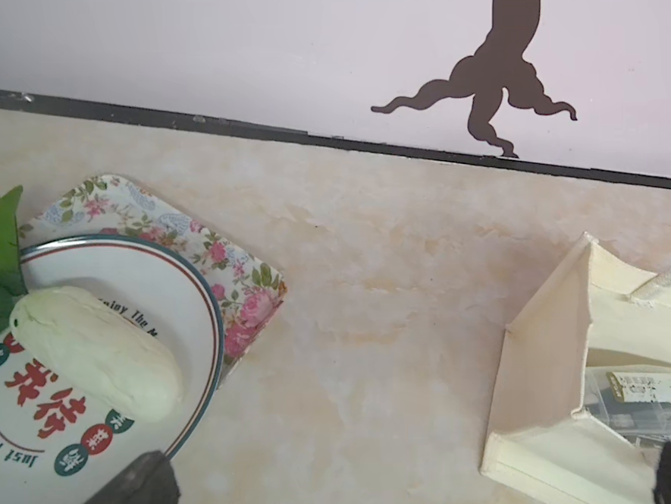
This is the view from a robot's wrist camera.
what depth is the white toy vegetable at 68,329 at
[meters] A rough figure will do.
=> Approximately 0.33 m.
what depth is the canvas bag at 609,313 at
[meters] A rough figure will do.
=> Approximately 0.38 m.
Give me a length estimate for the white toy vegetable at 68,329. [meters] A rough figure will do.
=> Approximately 0.12 m.
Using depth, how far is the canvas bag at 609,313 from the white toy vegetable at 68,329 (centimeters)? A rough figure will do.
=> Approximately 37 cm.
